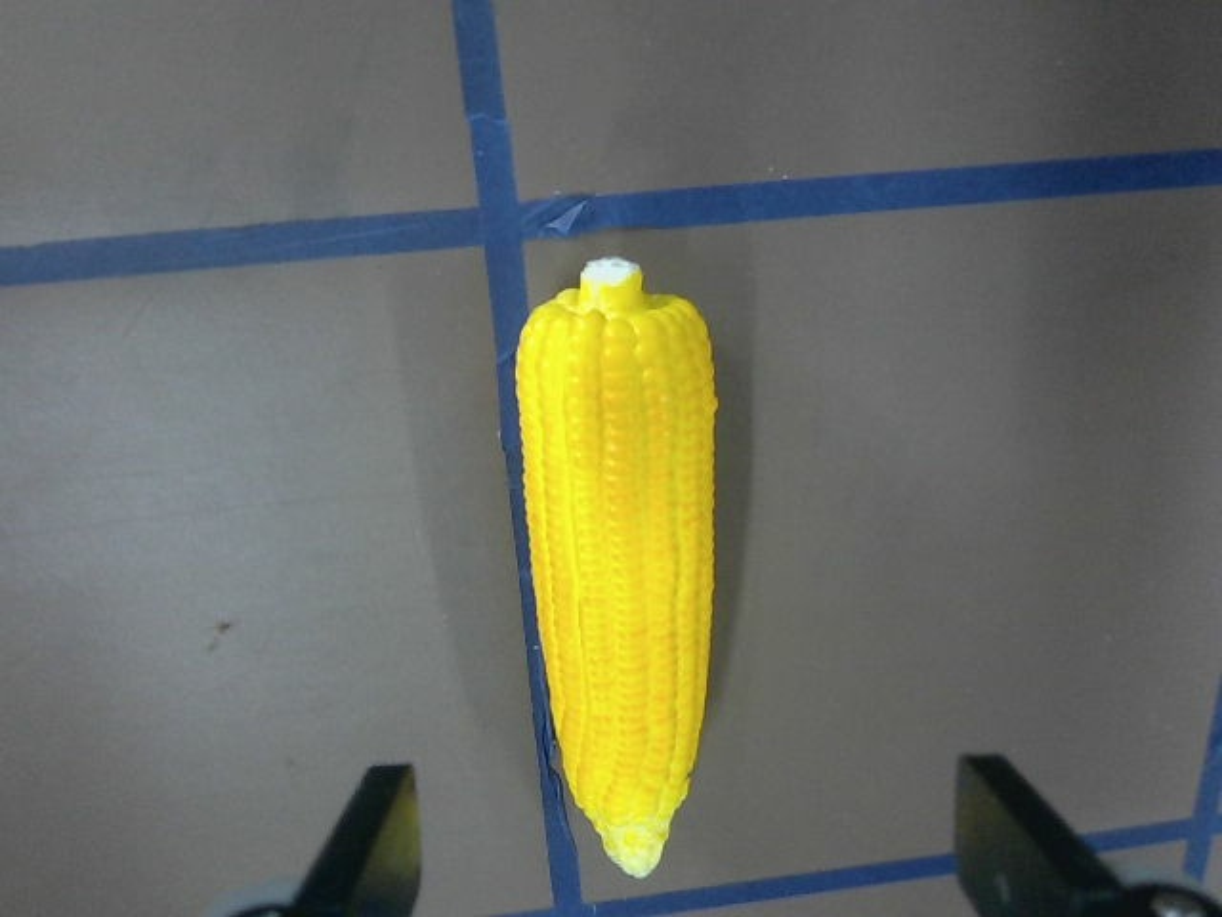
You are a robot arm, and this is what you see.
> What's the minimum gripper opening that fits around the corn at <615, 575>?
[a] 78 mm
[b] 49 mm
[b] 49 mm
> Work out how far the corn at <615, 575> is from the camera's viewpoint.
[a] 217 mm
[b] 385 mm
[a] 217 mm
